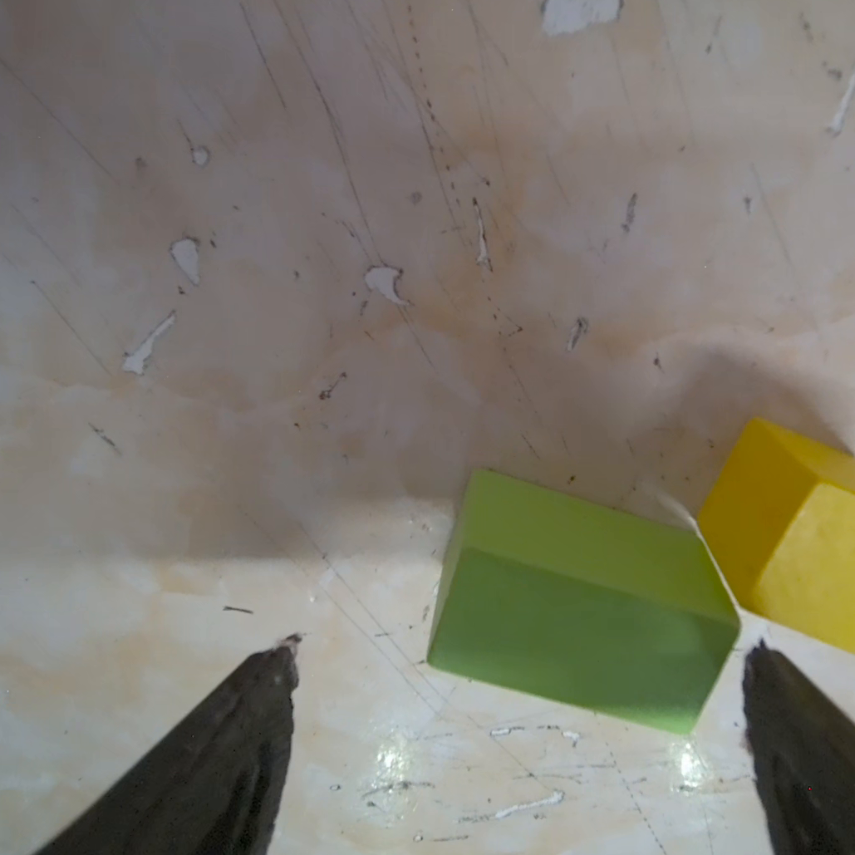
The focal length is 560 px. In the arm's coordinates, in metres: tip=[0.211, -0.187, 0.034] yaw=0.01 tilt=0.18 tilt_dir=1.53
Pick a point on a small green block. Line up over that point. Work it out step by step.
Small green block: at (574, 600)
Spot straight below the gripper: (507, 677)
Offset right in the image: about 0.011 m
Offset up in the image: about 0.015 m
Image right, in the arm's axes = (cos(yaw), sin(yaw)) = (cos(0.01), sin(0.01)) = (1.000, 0.010)
Image up, in the arm's axes = (-sin(yaw), cos(yaw)) = (-0.010, 1.000)
Move = offset right * image right + offset up * image up = 0.011 * (1.000, 0.010) + 0.015 * (-0.010, 1.000) = (0.011, 0.015) m
New position = tip + move = (0.211, -0.187) + (0.011, 0.015) = (0.222, -0.172) m
Distance to move = sqrt(0.011^2 + 0.015^2) = 0.019 m
Lined up before the move (within 0.02 m)? 0.019 < 0.02, so yes
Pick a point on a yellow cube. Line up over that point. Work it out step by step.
Yellow cube: at (818, 539)
Spot straight below the gripper: (507, 677)
Offset right in the image: about 0.049 m
Offset up in the image: about 0.026 m
Image right, in the arm's axes = (cos(yaw), sin(yaw)) = (cos(0.01), sin(0.01)) = (1.000, 0.010)
Image up, in the arm's axes = (-sin(yaw), cos(yaw)) = (-0.010, 1.000)
Move = offset right * image right + offset up * image up = 0.049 * (1.000, 0.010) + 0.026 * (-0.010, 1.000) = (0.049, 0.026) m
New position = tip + move = (0.211, -0.187) + (0.049, 0.026) = (0.260, -0.161) m
Distance to move = sqrt(0.049^2 + 0.026^2) = 0.055 m
Lined up before the move (within 0.02 m)? 0.055 >= 0.02, so no
